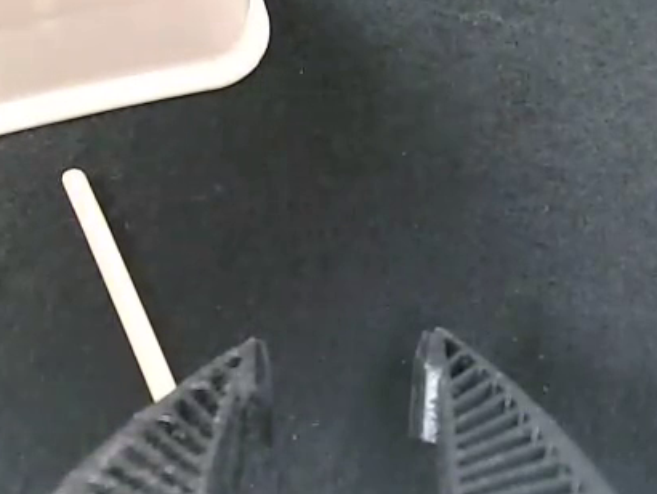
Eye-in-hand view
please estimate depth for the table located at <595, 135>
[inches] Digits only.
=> 7.6
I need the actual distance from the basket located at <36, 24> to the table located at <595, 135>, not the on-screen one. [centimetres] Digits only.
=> 13.9
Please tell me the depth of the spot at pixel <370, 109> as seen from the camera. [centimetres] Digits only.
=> 19.6
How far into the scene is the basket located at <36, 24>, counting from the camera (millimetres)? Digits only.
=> 159
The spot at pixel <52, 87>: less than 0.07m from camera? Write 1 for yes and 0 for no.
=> 0
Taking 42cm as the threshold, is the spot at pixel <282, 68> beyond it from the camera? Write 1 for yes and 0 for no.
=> 0
